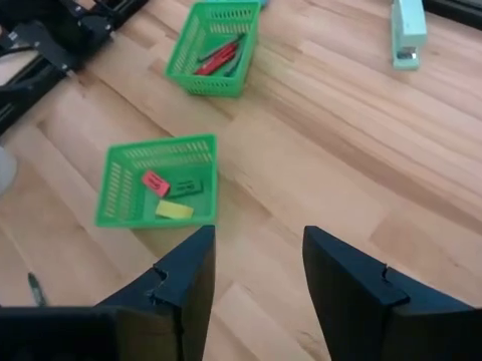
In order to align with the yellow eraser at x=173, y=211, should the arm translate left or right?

left

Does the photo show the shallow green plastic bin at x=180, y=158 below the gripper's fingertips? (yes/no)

no

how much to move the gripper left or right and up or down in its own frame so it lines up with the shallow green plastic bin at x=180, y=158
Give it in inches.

left 3.2 in / down 2.8 in

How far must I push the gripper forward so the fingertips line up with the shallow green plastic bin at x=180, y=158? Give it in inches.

about 13.3 in

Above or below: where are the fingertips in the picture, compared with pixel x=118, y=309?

above

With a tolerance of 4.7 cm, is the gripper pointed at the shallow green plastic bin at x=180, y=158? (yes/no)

no

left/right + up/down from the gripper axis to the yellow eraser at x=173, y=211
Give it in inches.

left 3.5 in / down 5.2 in

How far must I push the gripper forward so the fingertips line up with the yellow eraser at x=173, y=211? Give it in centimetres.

about 29.6 cm

